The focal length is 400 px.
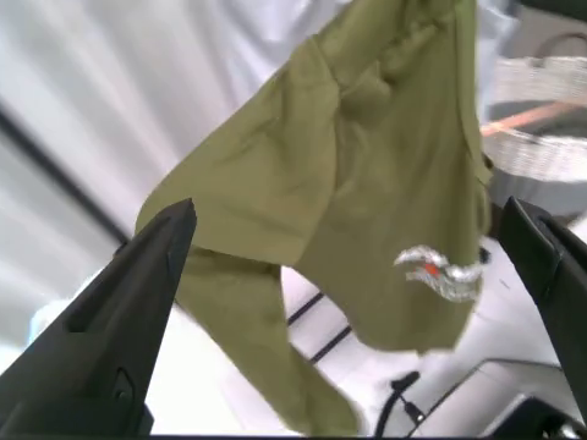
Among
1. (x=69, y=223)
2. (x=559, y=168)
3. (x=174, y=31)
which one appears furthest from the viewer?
(x=69, y=223)

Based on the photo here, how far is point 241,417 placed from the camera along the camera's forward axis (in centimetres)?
112.8

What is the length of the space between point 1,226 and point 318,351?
0.970 metres

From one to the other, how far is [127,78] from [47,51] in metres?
0.192

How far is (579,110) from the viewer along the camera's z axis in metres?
1.096

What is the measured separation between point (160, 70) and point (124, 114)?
16.5 centimetres

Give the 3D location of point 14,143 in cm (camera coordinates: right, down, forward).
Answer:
(-71.3, -19.6, 104.5)

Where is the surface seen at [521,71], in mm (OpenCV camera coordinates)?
(636, -415, 1060)

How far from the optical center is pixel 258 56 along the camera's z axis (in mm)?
648

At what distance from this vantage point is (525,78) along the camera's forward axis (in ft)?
3.533

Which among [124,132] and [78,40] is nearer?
[78,40]

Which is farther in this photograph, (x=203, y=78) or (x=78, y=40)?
(x=203, y=78)

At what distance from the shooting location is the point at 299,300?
4.210 ft

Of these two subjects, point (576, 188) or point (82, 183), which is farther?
point (82, 183)

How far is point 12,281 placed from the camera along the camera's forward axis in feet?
4.220

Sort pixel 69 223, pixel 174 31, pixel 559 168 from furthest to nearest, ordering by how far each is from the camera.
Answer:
pixel 69 223 → pixel 174 31 → pixel 559 168

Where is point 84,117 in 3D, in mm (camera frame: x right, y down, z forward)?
(-566, -279, 1106)

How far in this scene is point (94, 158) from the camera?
119.7cm

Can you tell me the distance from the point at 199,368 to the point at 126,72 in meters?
0.882

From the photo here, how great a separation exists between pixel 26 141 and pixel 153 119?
0.329 meters

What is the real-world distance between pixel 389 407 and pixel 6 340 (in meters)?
1.250

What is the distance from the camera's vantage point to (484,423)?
2.547 ft

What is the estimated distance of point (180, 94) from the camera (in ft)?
3.978
